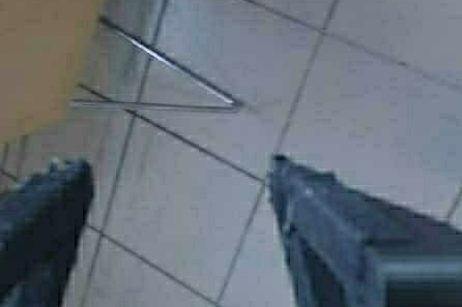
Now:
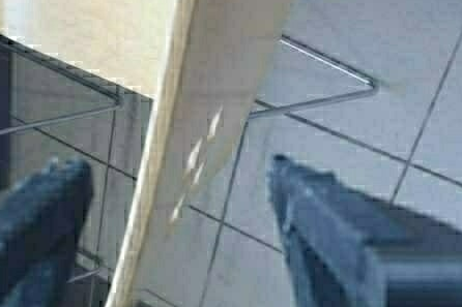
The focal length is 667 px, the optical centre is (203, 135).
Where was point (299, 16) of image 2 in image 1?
[176, 40]
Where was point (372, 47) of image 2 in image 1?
[236, 71]
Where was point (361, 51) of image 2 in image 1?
[227, 75]
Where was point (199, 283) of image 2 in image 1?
[76, 298]
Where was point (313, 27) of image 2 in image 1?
[187, 51]
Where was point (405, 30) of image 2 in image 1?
[264, 57]
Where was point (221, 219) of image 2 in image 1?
[101, 230]
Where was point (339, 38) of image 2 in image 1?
[209, 62]
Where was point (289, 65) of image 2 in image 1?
[165, 85]
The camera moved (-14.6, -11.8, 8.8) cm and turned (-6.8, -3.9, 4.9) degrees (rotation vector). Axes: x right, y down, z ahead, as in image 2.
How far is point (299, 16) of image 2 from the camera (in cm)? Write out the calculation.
Match in image 1: (176, 40)
Lens distortion: small
Corrected for the turn = (176, 40) rotated by (6.8, 3.9, -4.9) degrees = (210, -42)
Disparity in x = 210 - 299 = -89 px
Pixels from centre = 210 - 203 = 7 px
Depth = (focal length × move right - pixels from centre × move ahead) / disparity = (667 × (-14.6) - 7 × 8.8) / (-89) = (-9738.2 - 61.6) / (-89) = -9799.8 / (-89) = 110.1 cm
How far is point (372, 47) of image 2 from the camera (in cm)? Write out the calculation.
Match in image 1: (236, 71)
Lens distortion: small
Corrected for the turn = (236, 71) rotated by (6.8, 3.9, -4.9) degrees = (274, -15)
Disparity in x = 274 - 372 = -98 px
Pixels from centre = 274 - 203 = 71 px
Depth = (focal length × move right - pixels from centre × move ahead) / disparity = (667 × (-14.6) - 71 × 8.8) / (-98) = (-9738.2 - 624.8) / (-98) = -10363 / (-98) = 105.7 cm
